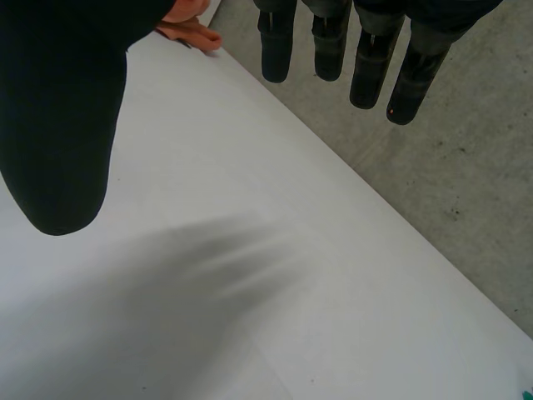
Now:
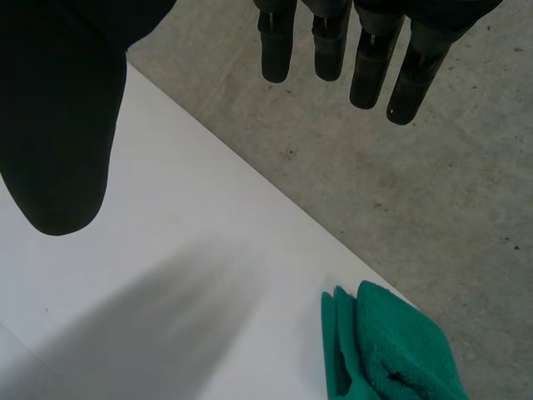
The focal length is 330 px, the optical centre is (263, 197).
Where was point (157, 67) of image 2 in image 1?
[319, 117]
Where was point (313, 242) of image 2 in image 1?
[488, 320]
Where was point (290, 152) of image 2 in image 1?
[456, 212]
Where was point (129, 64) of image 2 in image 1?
[293, 114]
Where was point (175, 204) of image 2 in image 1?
[366, 267]
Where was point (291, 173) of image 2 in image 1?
[454, 235]
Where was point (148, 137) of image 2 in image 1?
[327, 191]
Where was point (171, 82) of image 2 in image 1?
[332, 132]
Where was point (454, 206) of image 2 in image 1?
out of view
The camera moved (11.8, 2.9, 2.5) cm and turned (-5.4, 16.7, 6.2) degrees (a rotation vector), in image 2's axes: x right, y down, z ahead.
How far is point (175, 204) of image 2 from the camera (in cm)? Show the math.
In image 1: (366, 267)
Lens distortion: small
With the camera's turn undone = (366, 267) rotated by (5.4, -16.7, -6.2) degrees = (271, 227)
Disparity in x = 271 − 175 = 96 px
Pixels from centre = 271 − 263 = 8 px
Depth = (focal length × move right − pixels from centre × move ahead) / disparity = (330 × 11.8 − 8 × 2.5) / 96 = (3894 − 20) / 96 = 3874 / 96 = 40.4 cm
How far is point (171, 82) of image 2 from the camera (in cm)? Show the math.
In image 1: (332, 132)
Lens distortion: small
With the camera's turn undone = (332, 132) rotated by (5.4, -16.7, -6.2) degrees = (226, 98)
Disparity in x = 226 − 171 = 55 px
Pixels from centre = 226 − 263 = -37 px
Depth = (focal length × move right − pixels from centre × move ahead) / disparity = (330 × 11.8 − (-37) × 2.5) / 55 = (3894 − (-92.5)) / 55 = 3986.5 / 55 = 72.5 cm
